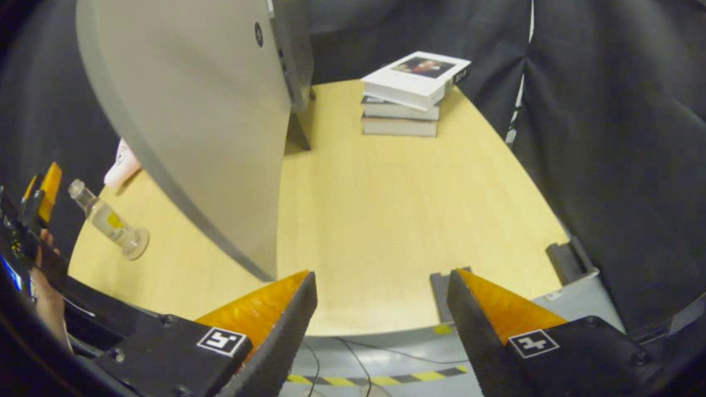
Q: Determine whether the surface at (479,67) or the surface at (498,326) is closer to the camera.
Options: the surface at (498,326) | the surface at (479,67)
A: the surface at (498,326)
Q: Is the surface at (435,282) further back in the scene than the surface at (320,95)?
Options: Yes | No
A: No
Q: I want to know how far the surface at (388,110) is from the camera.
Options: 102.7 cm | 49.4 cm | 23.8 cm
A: 49.4 cm
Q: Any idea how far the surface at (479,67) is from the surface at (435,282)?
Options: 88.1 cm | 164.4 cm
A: 88.1 cm
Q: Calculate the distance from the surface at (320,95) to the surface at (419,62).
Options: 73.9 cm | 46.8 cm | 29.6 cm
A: 29.6 cm
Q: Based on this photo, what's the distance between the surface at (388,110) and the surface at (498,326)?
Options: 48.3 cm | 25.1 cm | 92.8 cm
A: 48.3 cm
